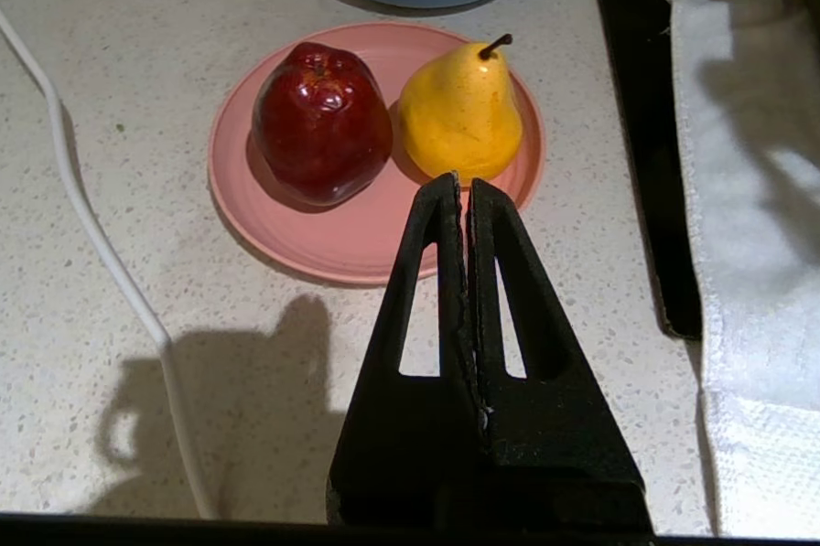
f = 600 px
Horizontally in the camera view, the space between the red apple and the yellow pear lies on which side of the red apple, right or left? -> right
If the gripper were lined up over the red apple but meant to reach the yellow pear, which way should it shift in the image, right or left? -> right
